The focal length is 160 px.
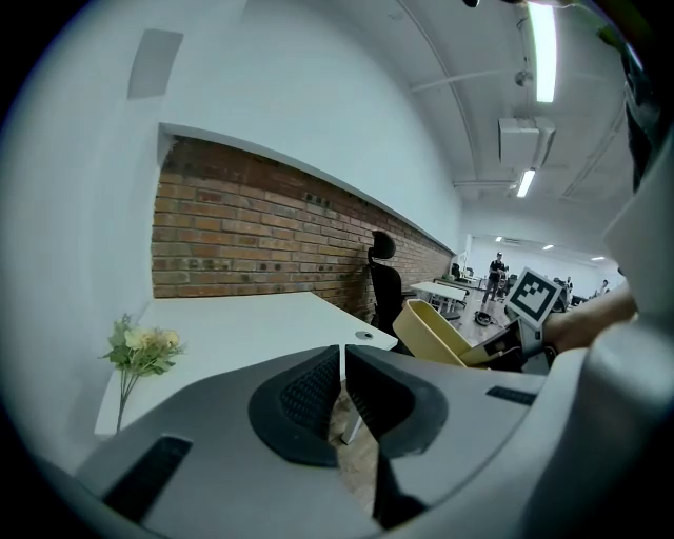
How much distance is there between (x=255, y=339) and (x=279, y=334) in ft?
0.263

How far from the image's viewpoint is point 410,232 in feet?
5.876

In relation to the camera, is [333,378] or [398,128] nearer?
[333,378]

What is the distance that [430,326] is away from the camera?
0.273m

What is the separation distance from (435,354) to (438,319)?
4.74 inches

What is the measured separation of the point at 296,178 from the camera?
0.786 m

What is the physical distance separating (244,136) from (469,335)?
3.445 metres

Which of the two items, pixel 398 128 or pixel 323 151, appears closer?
pixel 323 151

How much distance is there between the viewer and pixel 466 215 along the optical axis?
3753mm

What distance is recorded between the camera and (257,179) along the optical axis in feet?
2.158

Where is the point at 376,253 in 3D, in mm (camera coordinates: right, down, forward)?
(254, -105, 1058)

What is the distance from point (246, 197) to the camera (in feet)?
2.123

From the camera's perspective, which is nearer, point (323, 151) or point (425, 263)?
point (323, 151)

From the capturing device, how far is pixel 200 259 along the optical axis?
0.560 meters

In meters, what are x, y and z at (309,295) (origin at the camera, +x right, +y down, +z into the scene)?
(-0.172, 0.154, 0.900)

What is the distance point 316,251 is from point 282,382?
925 millimetres

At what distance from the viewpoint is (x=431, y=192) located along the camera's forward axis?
1792 mm
